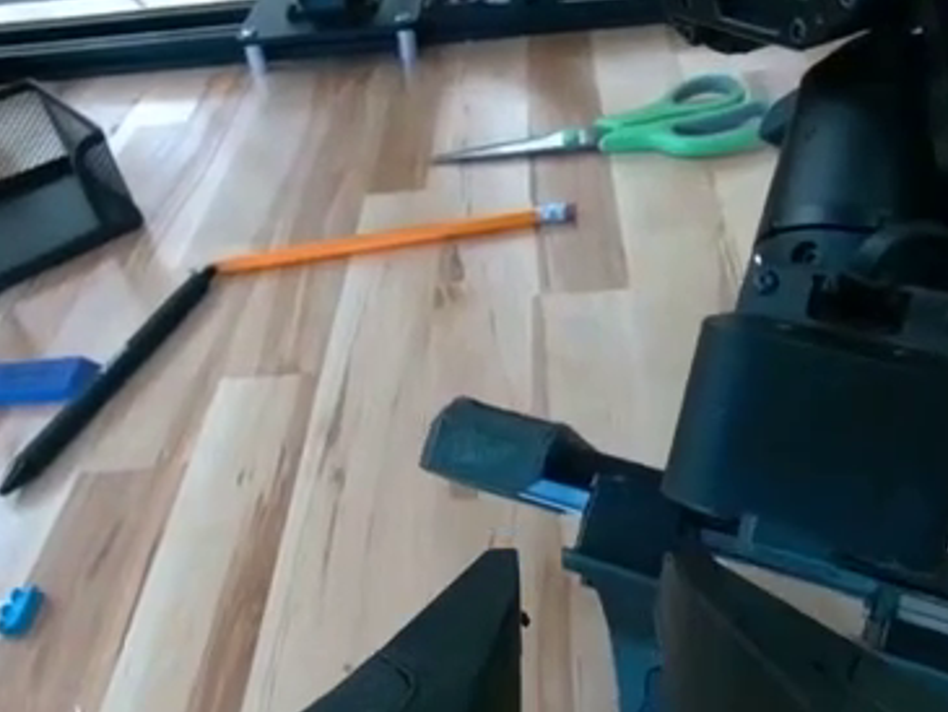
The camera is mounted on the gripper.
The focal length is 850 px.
vertical offset, wrist-cam image, gripper line to the blue clip at column 9, row 609
Round it.
Just 9 cm down.
What is the depth gap between the gripper fingertips and the small blue block at column 32, row 380, along the approach direction only? Round it.
About 24 cm along the axis.
Determine if the end effector, advanced 20 cm along its pointing direction, would still be short of the blue clip at column 9, row 609.
Nope.
